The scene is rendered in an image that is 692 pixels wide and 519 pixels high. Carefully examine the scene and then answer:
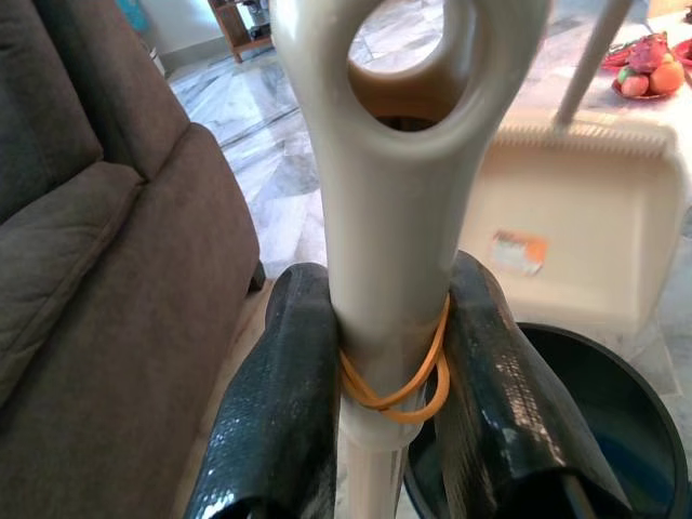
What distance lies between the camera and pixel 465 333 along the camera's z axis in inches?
2.82

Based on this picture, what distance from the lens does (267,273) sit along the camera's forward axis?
1.237 metres

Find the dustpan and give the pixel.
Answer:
[562,248]

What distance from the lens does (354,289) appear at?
7.0cm

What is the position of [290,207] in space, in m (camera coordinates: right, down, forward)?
(-0.191, -0.162, 1.412)

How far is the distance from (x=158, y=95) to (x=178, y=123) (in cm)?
6.1

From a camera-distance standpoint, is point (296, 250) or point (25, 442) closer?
point (25, 442)

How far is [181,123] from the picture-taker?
86.6 centimetres

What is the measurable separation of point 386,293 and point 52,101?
2.486 feet

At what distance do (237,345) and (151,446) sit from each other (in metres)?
0.402

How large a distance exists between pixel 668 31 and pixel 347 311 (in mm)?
1823

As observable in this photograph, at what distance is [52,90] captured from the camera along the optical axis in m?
0.640

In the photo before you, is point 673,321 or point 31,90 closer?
point 31,90

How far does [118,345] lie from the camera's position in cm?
64.2

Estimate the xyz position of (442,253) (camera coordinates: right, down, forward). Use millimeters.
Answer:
(14, -1, 66)

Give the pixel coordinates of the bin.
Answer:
(617,423)

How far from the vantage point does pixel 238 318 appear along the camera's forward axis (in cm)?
103.6

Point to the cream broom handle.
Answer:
(401, 217)

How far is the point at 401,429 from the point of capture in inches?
3.81
